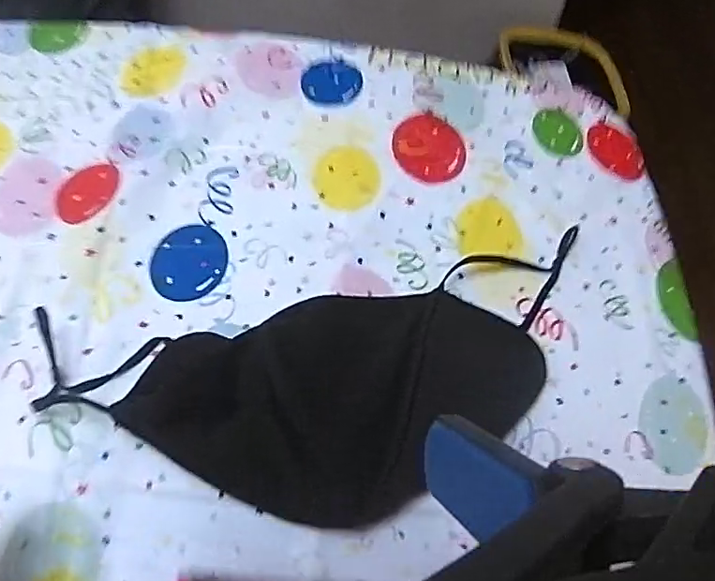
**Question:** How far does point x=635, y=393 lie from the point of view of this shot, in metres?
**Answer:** About 0.324 metres

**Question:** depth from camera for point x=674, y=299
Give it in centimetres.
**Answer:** About 35.5 centimetres

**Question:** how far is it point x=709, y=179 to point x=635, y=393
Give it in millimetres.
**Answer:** About 1336 millimetres

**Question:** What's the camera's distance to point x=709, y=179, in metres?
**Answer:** About 1.439 metres

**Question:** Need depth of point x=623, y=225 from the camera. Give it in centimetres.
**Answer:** About 37.6 centimetres

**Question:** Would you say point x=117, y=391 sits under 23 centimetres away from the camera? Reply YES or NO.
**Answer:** NO

